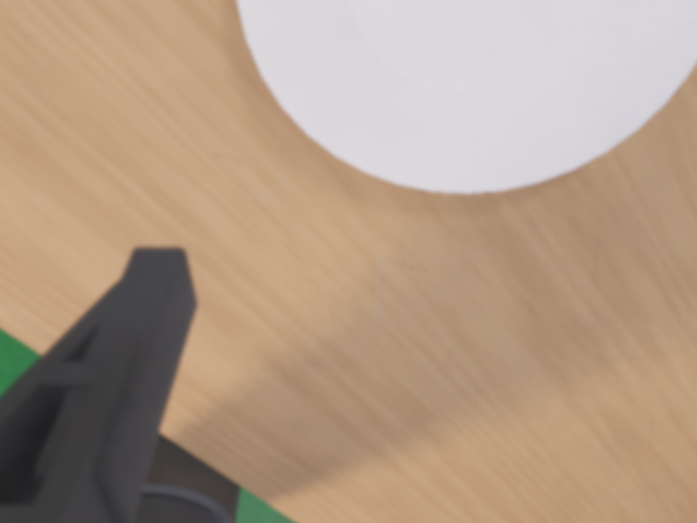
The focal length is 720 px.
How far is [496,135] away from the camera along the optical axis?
10.26 inches

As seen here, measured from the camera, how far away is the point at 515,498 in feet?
1.490

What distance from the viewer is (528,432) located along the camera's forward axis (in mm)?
407

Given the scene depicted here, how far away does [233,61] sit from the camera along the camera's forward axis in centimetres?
25.6

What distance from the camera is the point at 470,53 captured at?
0.808 ft

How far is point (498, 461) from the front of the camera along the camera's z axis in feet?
1.399
